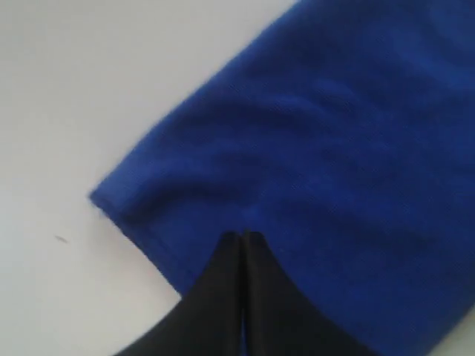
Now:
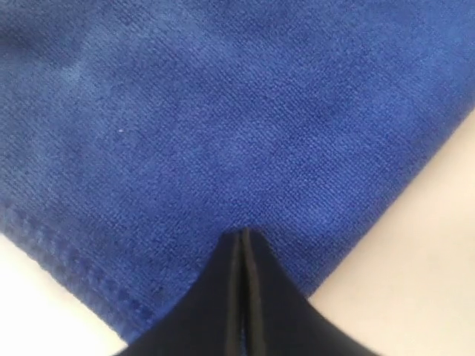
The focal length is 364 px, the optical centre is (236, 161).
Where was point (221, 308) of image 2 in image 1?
on the gripper
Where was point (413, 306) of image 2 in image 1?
out of view
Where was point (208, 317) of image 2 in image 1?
on the gripper
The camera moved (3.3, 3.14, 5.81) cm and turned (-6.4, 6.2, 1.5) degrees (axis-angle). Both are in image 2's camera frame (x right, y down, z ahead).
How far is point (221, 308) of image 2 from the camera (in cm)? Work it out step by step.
Match in image 1: it moves with the camera, so can't triangulate
Depth by eye ≈ 7.4 cm
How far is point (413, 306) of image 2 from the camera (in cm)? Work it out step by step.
Match in image 1: out of view, so can't triangulate
Depth by eye ≈ 14.2 cm
